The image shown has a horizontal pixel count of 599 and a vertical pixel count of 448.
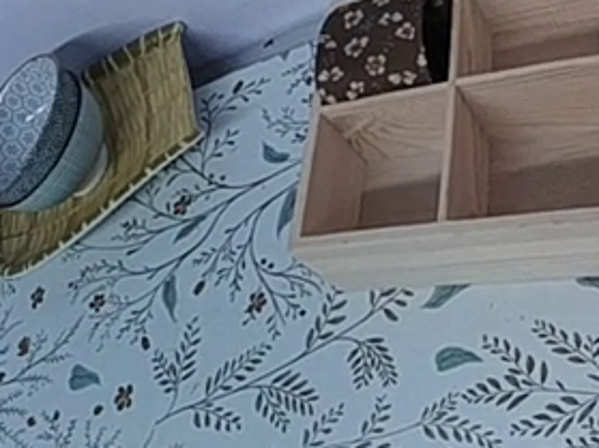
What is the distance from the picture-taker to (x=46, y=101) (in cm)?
52.1

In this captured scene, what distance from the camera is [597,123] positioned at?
32.3cm

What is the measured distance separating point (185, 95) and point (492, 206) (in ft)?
0.776

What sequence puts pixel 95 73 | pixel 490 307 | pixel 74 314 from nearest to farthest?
pixel 490 307 → pixel 74 314 → pixel 95 73

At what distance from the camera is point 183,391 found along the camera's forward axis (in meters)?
0.414

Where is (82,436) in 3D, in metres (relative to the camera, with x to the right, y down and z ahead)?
(-0.140, 0.135, 0.443)

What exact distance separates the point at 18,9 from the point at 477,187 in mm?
372

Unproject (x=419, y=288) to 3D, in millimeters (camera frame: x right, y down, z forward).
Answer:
(60, 32, 362)

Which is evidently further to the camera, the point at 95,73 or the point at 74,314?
the point at 95,73

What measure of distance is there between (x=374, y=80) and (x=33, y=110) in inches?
11.56

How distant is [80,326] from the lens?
49.0 cm

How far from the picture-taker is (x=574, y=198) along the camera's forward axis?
0.331 meters

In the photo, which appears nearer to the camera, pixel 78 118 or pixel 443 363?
pixel 443 363

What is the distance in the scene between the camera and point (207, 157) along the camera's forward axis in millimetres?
494

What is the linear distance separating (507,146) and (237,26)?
0.257 metres

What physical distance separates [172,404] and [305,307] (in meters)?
0.100

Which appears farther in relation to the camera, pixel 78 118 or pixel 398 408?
pixel 78 118

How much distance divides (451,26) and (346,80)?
5.9 cm

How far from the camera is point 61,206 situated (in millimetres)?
548

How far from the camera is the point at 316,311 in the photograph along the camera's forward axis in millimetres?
389

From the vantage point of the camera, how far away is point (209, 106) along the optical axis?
0.517 m

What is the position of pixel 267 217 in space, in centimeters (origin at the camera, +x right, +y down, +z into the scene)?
(-1.9, -0.4, 43.9)

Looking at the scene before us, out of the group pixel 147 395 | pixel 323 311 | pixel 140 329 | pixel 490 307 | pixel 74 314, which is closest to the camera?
pixel 490 307
